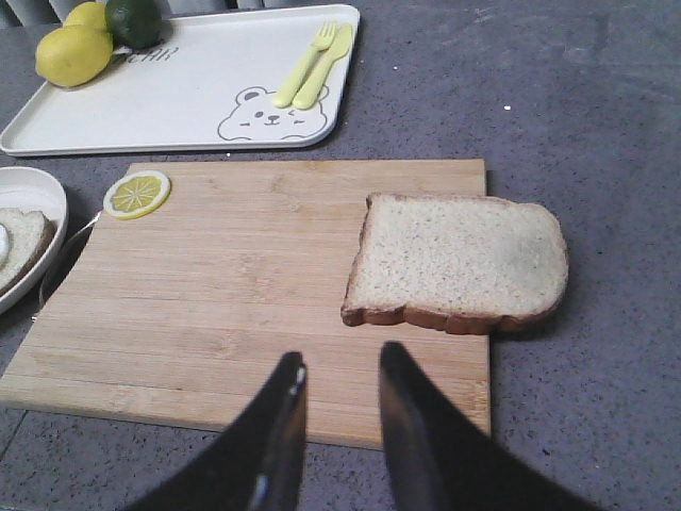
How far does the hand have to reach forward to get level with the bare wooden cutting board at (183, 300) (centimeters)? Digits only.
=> 24.6
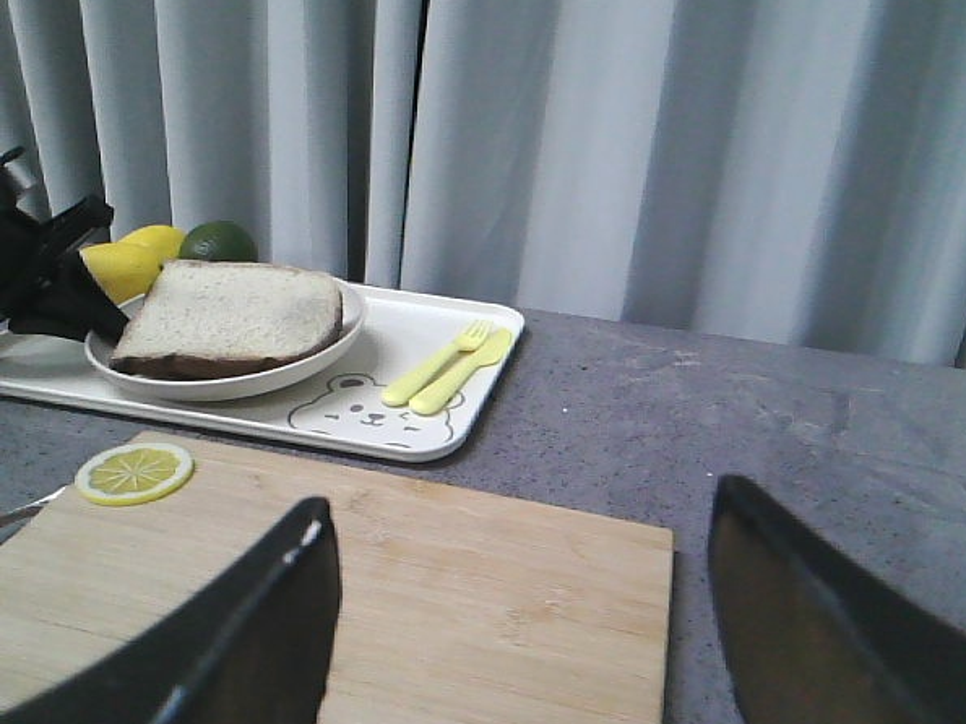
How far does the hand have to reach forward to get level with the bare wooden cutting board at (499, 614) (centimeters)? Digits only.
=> 20.4
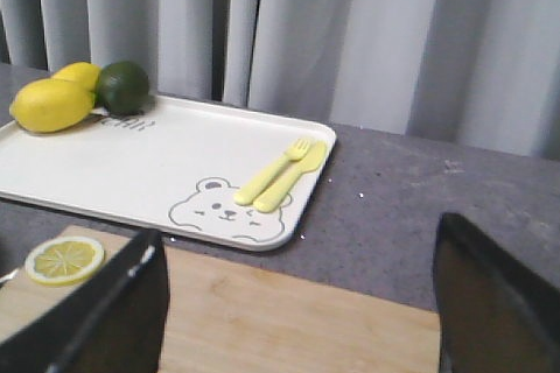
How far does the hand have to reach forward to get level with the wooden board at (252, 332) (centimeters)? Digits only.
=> 23.4
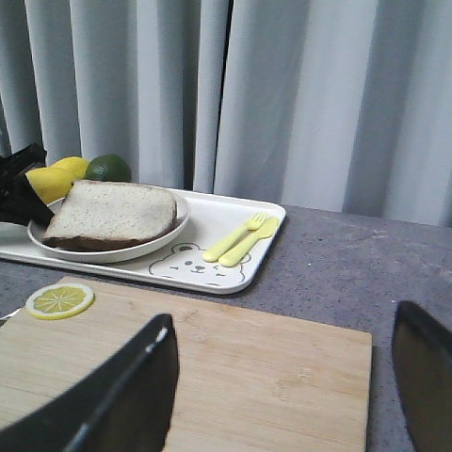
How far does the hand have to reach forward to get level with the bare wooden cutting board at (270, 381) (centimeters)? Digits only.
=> 20.5
